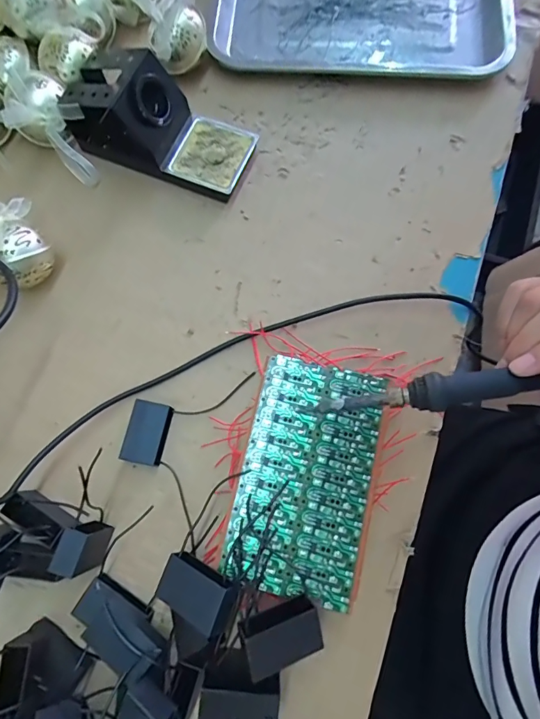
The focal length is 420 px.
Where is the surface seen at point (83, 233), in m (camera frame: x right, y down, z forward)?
(-0.174, -0.118, 0.392)

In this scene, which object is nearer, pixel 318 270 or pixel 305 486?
pixel 305 486

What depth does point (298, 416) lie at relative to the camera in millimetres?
308

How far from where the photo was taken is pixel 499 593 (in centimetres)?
34.1

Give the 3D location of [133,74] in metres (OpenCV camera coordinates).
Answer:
(-0.112, -0.234, 0.345)

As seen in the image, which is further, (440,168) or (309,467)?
(440,168)

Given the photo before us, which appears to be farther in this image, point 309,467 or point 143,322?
point 143,322

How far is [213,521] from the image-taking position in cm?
32.7

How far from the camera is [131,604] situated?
296 mm

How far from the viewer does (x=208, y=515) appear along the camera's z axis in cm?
32.8

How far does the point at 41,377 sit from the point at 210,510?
0.608 ft

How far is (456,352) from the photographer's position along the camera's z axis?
13.99 inches

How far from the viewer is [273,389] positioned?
0.314m

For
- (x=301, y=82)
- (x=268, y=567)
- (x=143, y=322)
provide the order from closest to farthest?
(x=268, y=567) < (x=143, y=322) < (x=301, y=82)

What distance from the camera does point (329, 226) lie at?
1.257 ft

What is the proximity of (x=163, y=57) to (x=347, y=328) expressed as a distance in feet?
1.037

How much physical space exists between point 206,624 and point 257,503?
0.254 ft

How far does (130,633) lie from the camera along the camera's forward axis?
0.905ft

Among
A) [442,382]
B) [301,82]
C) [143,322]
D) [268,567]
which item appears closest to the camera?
[442,382]

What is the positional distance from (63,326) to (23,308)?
4.1 centimetres

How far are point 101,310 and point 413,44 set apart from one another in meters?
0.419

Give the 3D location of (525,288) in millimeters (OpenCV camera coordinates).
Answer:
(145, -40, 238)

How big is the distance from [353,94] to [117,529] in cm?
44.9
